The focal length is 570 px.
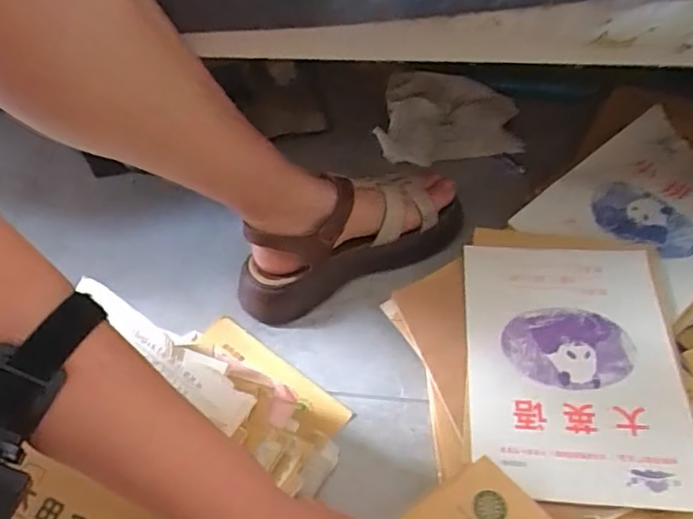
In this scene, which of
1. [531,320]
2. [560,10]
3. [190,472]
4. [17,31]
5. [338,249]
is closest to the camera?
[190,472]

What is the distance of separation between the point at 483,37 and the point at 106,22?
265mm

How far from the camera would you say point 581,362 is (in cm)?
53.2

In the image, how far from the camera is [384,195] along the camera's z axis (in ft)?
2.030

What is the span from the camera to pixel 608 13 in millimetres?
404

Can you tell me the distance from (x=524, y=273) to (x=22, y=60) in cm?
47.4

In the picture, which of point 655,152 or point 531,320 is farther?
point 655,152

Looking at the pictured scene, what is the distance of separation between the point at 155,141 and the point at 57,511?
274 millimetres

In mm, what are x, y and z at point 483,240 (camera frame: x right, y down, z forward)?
(149, -21, 626)

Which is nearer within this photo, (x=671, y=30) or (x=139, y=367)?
(x=139, y=367)

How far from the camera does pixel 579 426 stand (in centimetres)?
49.6

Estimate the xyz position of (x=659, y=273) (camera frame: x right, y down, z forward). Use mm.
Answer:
(322, 14, 594)

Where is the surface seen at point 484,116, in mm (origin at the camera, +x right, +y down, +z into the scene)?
(194, -202, 810)

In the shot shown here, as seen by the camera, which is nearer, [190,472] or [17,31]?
[190,472]

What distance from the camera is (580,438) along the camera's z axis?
1.604 feet

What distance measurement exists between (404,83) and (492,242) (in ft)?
1.109

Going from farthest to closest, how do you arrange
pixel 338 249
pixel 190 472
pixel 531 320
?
pixel 338 249 → pixel 531 320 → pixel 190 472

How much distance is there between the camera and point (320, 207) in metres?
0.576

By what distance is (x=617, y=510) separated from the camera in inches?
17.82

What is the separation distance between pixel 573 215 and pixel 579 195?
0.031 meters

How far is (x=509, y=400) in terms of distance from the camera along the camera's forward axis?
51.0 cm

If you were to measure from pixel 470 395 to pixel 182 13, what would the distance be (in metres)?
0.397

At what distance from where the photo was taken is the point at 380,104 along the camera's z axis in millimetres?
893
